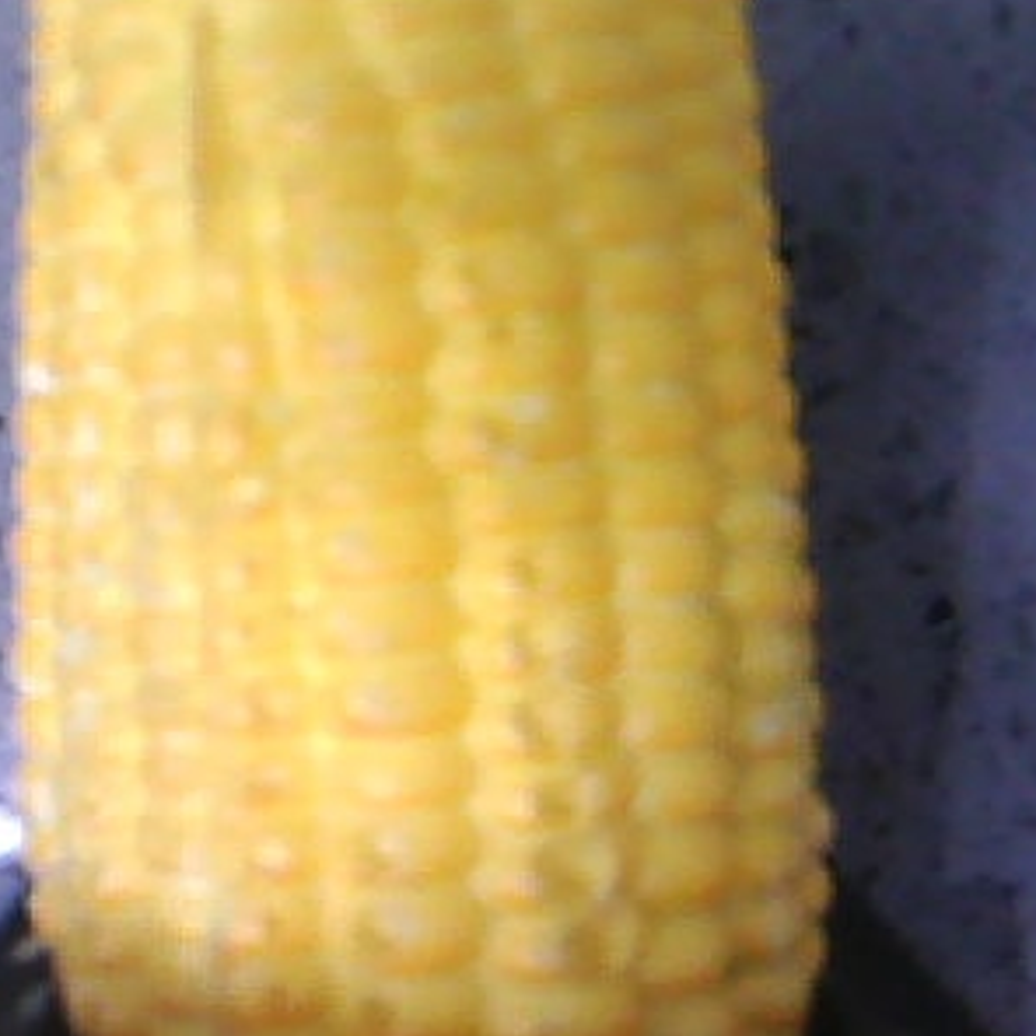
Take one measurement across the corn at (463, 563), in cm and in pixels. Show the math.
Real size ~ 4.3 cm
Endpoints: (22, 563), (803, 563)
Size in the image = 803 - 22 = 781 px
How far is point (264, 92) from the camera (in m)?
0.086
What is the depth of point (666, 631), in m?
0.086
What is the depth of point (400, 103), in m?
0.085
